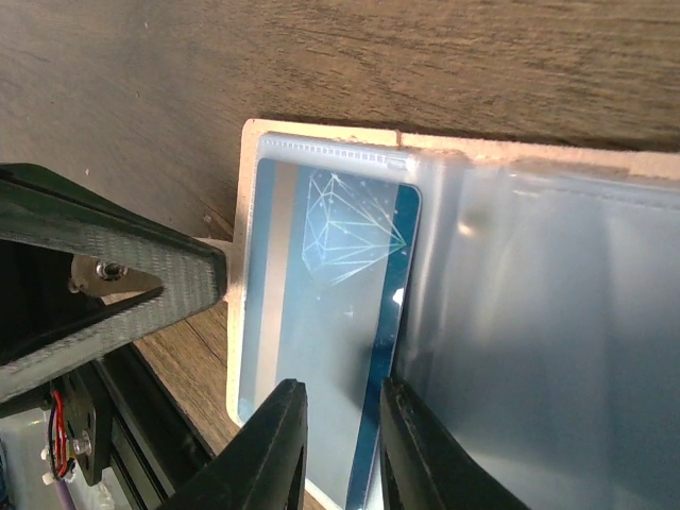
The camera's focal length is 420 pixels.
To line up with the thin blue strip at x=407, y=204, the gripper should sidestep right.
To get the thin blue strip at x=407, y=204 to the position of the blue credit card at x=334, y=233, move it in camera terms 1.6 cm to the left, 0.5 cm down and 1.4 cm forward.
